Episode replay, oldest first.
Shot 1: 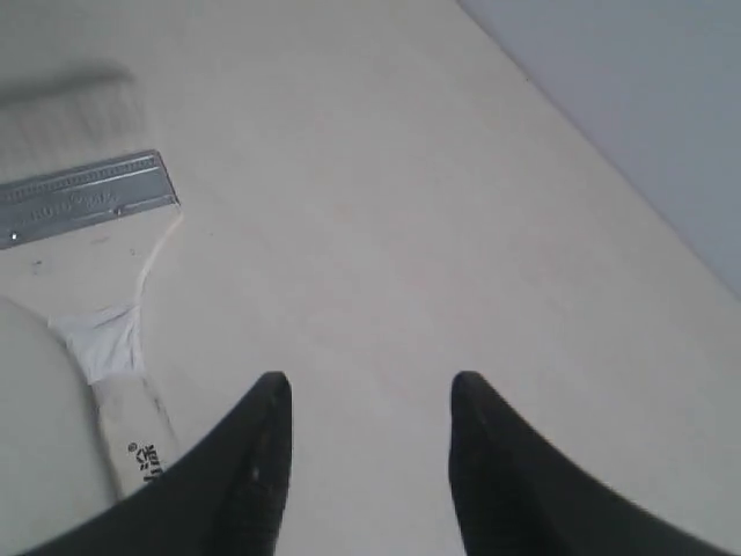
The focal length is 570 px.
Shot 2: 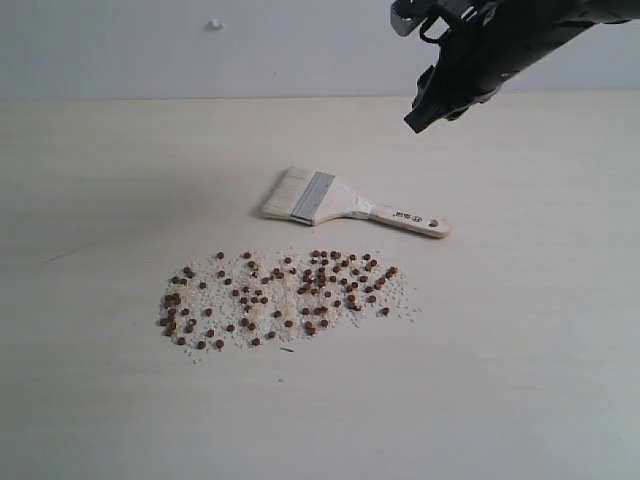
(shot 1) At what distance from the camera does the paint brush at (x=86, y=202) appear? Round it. ~0.25 meters.
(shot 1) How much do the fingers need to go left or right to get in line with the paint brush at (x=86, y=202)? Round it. Left by 0.12 meters.
